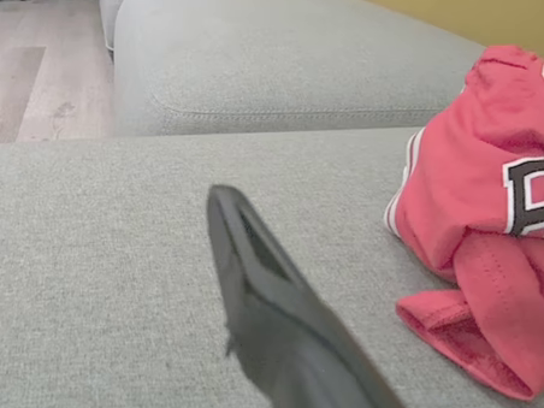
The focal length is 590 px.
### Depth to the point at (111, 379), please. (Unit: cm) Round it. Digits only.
24

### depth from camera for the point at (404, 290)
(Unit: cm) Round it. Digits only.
31

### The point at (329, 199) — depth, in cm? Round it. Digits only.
39

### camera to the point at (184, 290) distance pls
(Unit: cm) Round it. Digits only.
29

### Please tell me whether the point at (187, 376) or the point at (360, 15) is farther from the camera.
point at (360, 15)

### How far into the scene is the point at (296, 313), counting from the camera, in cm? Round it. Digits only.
8

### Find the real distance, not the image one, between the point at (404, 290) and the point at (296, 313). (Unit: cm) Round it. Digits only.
24

